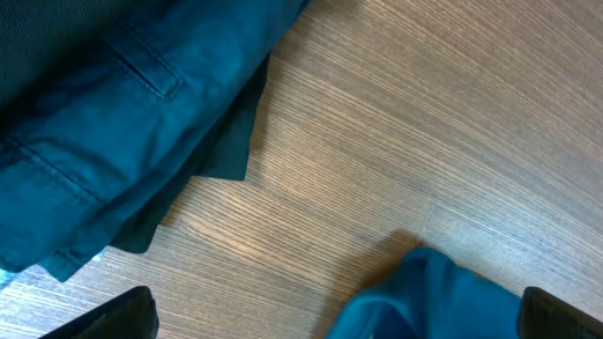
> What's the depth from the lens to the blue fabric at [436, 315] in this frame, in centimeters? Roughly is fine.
28 centimeters
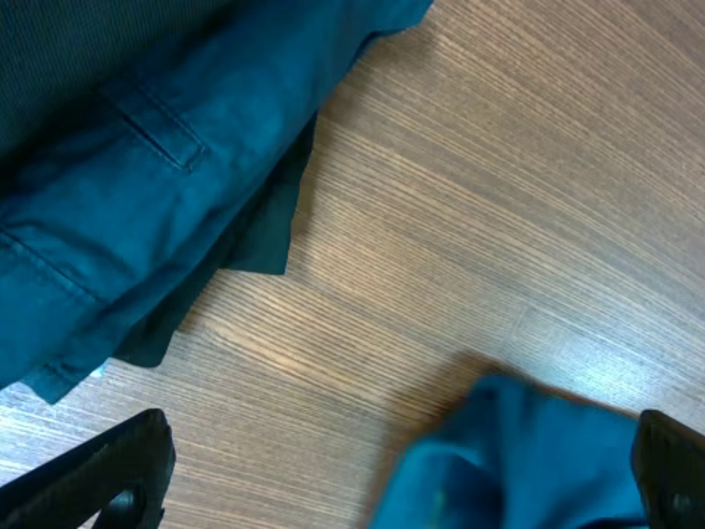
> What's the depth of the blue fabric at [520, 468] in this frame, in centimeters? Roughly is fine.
30 centimeters
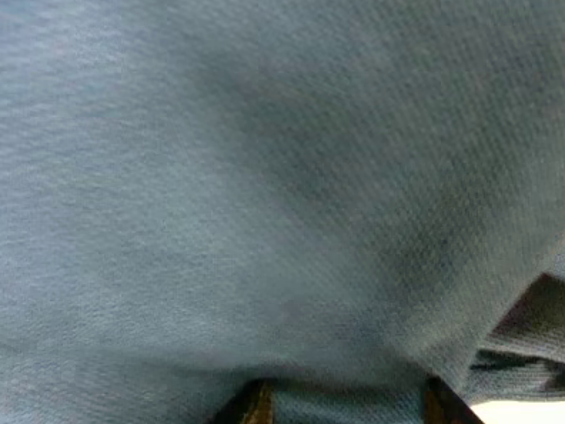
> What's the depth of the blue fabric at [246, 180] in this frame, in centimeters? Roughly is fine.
9 centimeters
